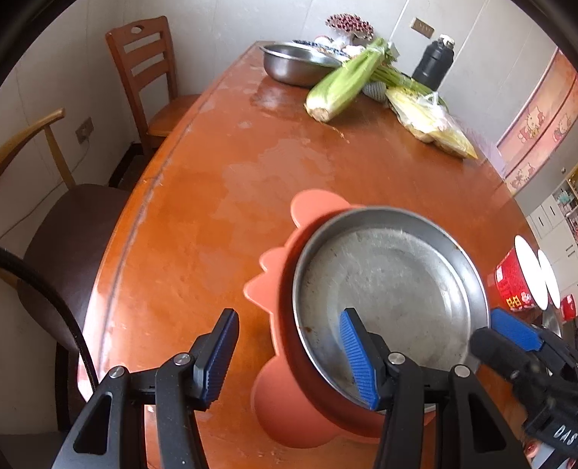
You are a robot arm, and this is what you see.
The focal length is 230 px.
Give me the depth of point (164, 256). Answer in cm. Number only. Answer: 14.6
Estimate the distance between the camera and point (176, 296). Answer in cm. Number only. Answer: 13.3
How far back from the lens is point (190, 390) in cm? Number only. Answer: 5.9
